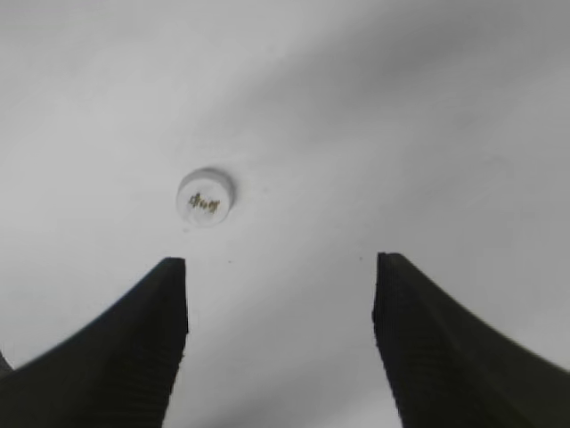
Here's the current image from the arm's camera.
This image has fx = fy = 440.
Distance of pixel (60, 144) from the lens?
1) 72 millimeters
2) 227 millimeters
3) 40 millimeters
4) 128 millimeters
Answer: 2
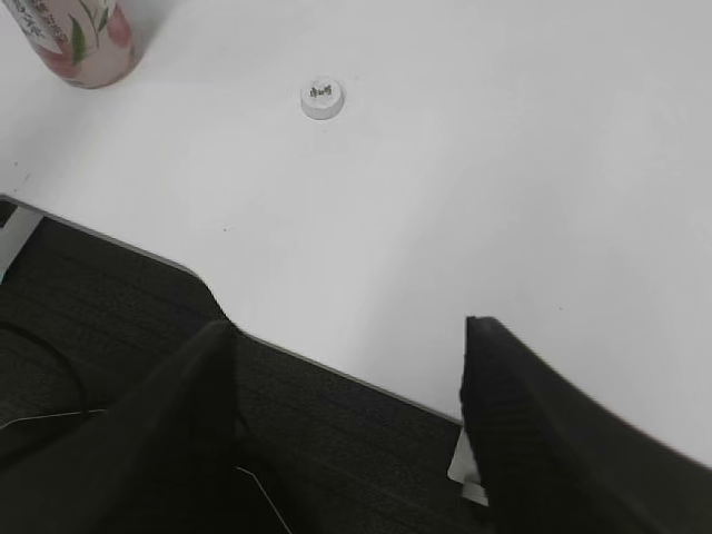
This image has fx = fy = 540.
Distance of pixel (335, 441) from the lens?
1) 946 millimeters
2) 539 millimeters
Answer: 1
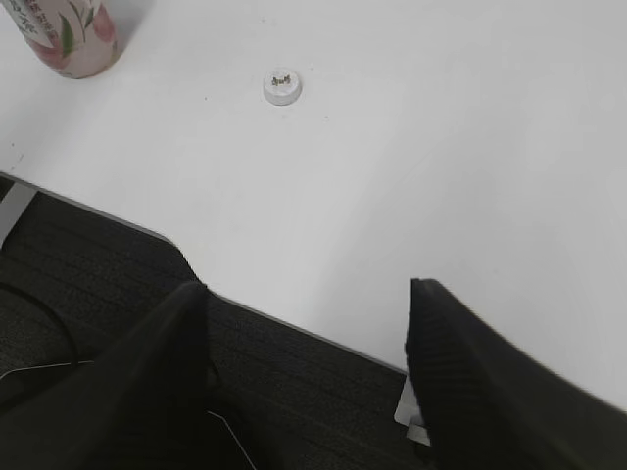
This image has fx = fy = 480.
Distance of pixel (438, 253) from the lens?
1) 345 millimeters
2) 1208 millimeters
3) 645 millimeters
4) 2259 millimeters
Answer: 1
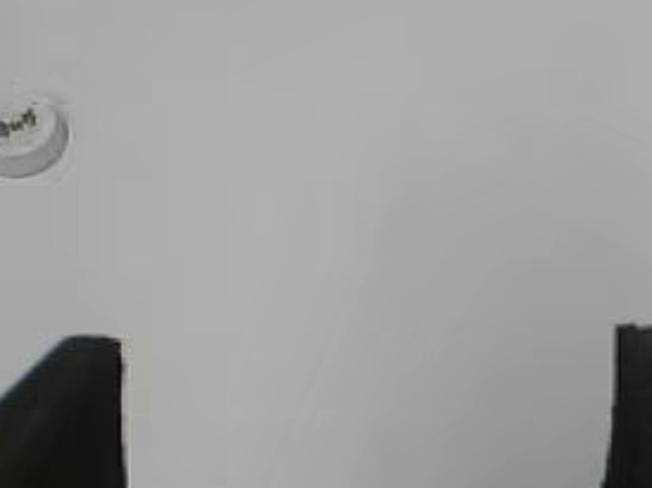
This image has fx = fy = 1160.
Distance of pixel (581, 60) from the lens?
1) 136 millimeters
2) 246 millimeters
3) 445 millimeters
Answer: 3
